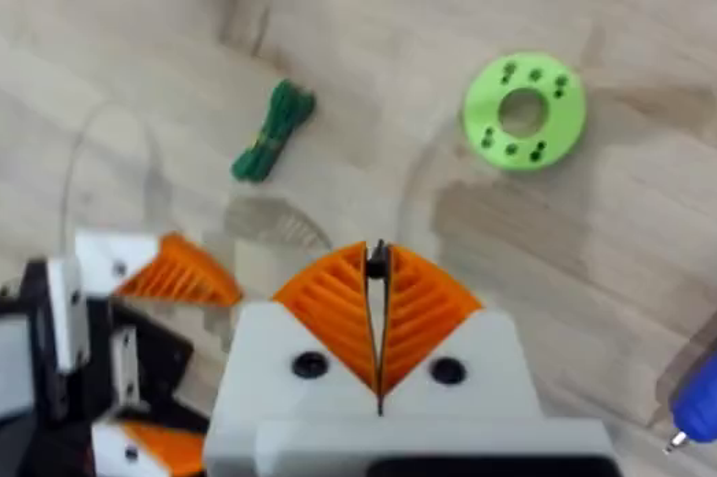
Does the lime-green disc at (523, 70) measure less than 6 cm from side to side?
no
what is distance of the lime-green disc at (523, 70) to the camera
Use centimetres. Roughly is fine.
38
